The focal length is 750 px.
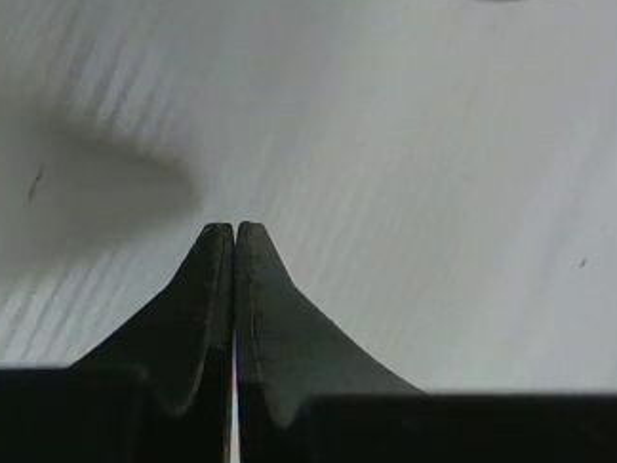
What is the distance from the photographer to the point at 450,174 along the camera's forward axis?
200 mm

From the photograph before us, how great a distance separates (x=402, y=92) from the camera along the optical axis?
0.589 ft

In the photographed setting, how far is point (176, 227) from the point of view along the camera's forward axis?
0.513 ft

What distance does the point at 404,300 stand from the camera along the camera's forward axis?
0.208 metres

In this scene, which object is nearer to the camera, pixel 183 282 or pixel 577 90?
pixel 183 282

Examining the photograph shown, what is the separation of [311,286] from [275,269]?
0.227ft

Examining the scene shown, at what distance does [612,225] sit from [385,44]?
4.87 inches

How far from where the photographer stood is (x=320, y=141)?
171 millimetres

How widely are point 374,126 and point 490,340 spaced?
92mm

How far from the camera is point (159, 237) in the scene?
15.5 cm

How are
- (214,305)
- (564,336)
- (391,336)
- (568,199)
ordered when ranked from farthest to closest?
(564,336)
(568,199)
(391,336)
(214,305)

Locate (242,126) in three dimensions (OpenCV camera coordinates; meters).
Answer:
(-0.014, -0.022, 0.157)

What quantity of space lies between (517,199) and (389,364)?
2.35 inches

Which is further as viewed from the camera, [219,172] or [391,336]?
[391,336]

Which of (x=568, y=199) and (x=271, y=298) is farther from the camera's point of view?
(x=568, y=199)

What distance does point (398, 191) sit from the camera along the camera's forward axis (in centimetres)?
19.1

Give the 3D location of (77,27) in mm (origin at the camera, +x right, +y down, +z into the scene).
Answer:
(-42, -37, 128)

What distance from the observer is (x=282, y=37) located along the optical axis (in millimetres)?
154

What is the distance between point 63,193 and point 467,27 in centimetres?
10.7

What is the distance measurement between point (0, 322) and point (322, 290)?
7.9 cm

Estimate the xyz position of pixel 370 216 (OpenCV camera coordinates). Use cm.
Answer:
(1.5, -0.4, 18.9)

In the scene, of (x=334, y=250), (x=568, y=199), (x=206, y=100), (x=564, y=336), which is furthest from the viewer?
(x=564, y=336)

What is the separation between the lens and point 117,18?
0.431 feet
